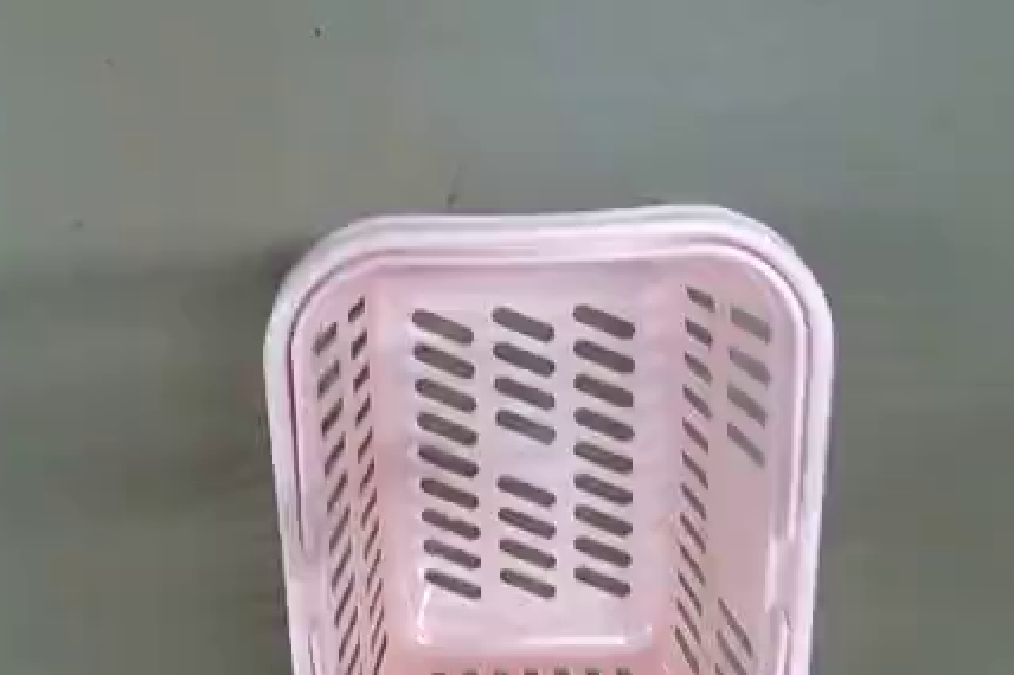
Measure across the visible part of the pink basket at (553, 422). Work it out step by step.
Actual size ≈ 19.7 cm
Edge pixels: (285, 561), (815, 541)
Size in pixels = √((815 - 285)² + (561 - 541)²) = 530 px
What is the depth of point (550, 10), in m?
0.430
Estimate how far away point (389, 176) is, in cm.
45.4
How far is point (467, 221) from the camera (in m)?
0.317
